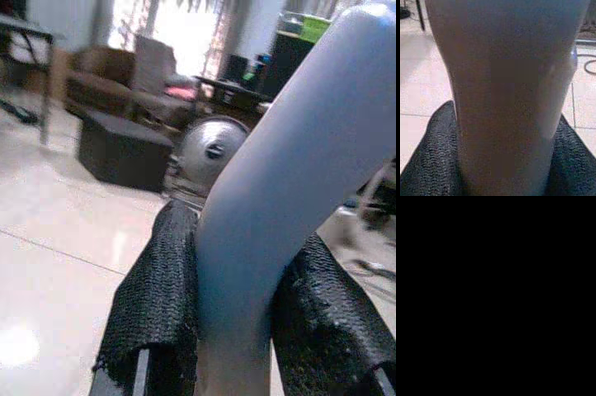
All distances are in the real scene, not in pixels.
Query: Distance between point (x=417, y=160) and point (x=478, y=178) please
Result: 1.4 cm.
Query: Can you tell if point (x=486, y=174) is more than 3.7 cm away from the camera?
A. No
B. Yes
Result: B. Yes
Query: Estimate how far from the lens point (x=444, y=139) is.
A. 6.5 cm
B. 4.5 cm
Result: A. 6.5 cm
Query: What is the distance between the camera and point (x=417, y=160)?
A. 13.0 cm
B. 6.4 cm
Result: B. 6.4 cm
Query: Please report the distance between the lens and point (x=563, y=171).
A. 6.4 cm
B. 1.1 cm
C. 2.0 cm
D. 3.6 cm
Result: A. 6.4 cm
Query: How far is point (x=444, y=139) to point (x=558, y=179)?
A. 1.5 cm
B. 2.5 cm
Result: B. 2.5 cm
Query: how far away is point (x=558, y=179) from the camera in this shot
A. 6.5 cm
B. 3.4 cm
Result: A. 6.5 cm
